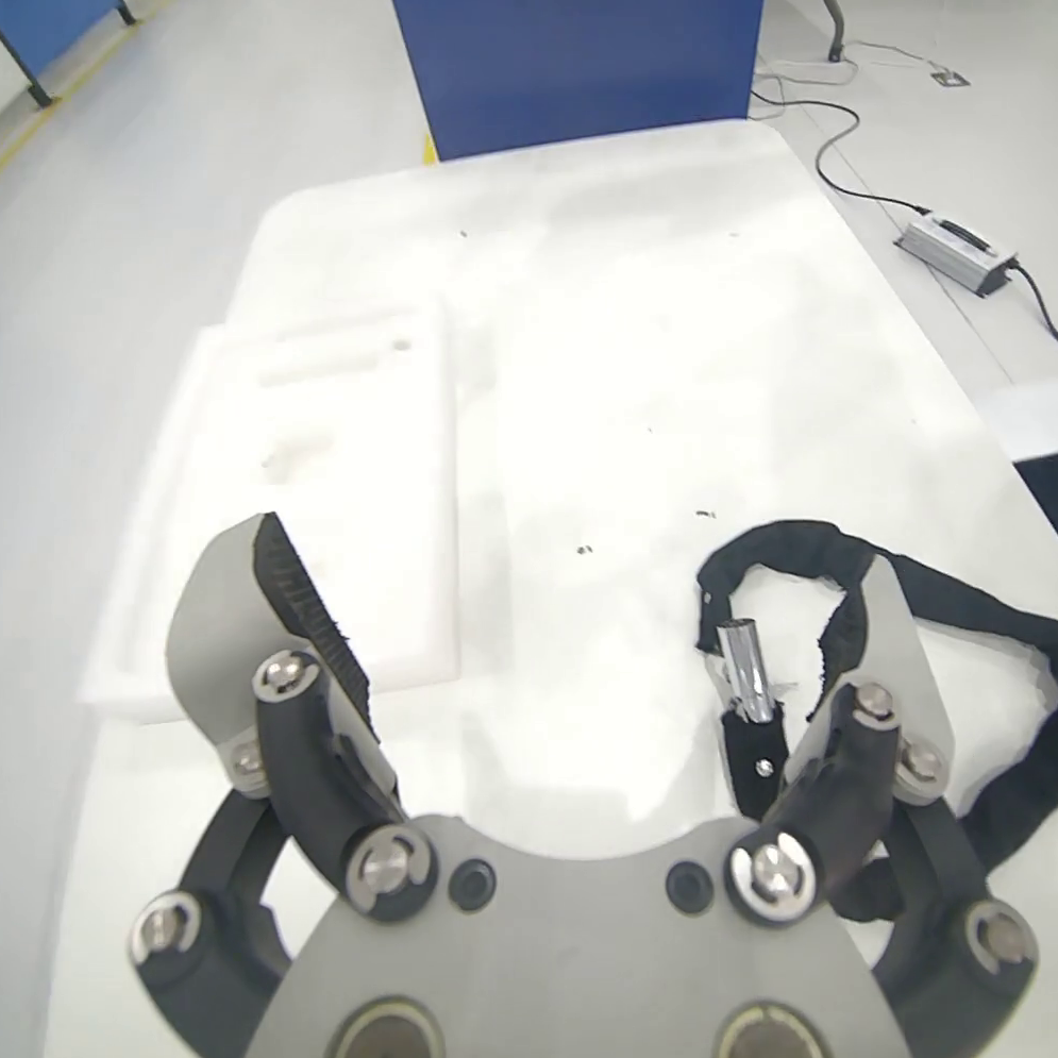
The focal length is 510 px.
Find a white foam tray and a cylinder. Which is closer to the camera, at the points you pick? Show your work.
White foam tray: at (404, 594), depth ≈ 27.7 cm
Cylinder: at (742, 673), depth ≈ 24.6 cm
Depths: 24.6 < 27.7
Closer to the camera: cylinder
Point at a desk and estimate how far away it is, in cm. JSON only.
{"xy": [623, 331], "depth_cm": 42.2}
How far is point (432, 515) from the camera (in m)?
0.31
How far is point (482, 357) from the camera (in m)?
0.42
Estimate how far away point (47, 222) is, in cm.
185.5
